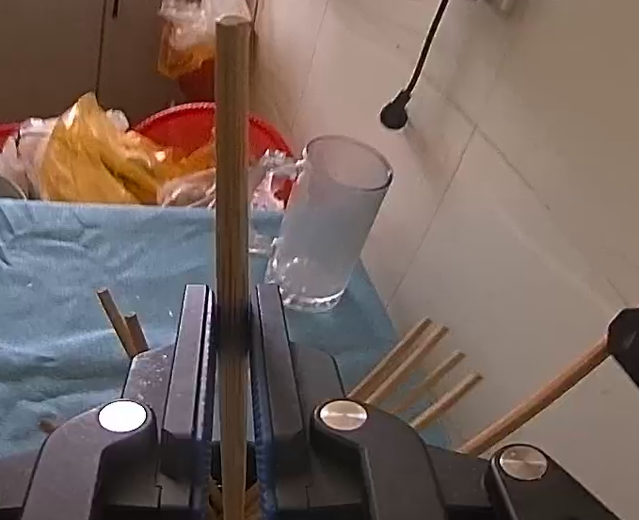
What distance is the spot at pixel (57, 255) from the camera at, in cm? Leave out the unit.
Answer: 50.4
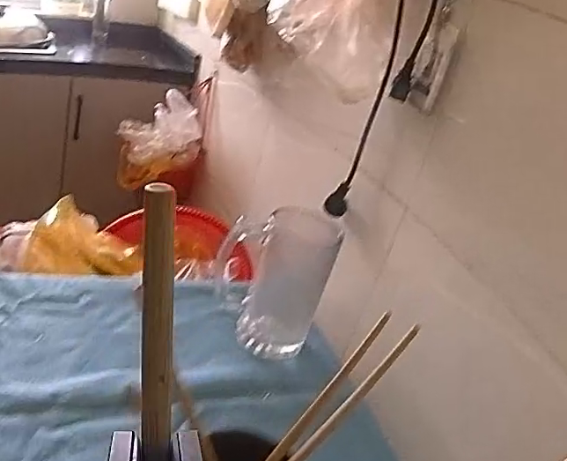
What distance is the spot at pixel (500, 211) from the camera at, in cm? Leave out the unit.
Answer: 56.9
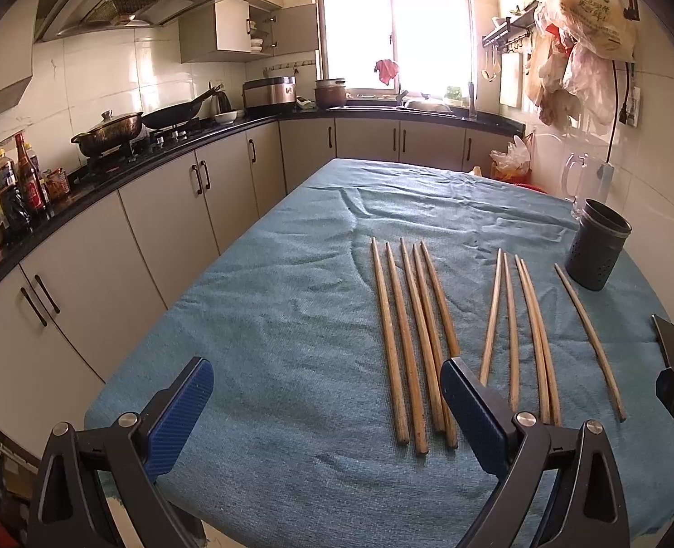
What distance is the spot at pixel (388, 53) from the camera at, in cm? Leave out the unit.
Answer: 156.0
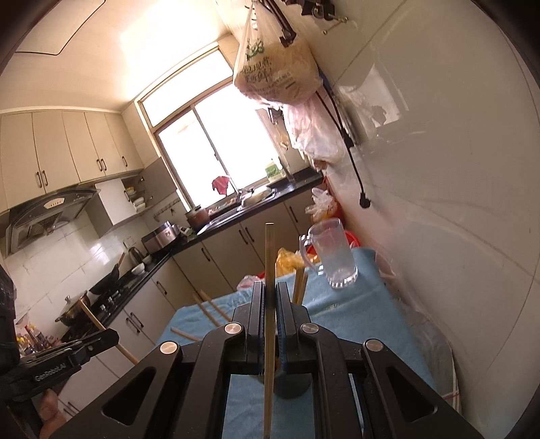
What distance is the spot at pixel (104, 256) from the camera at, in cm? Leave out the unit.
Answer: 150.4
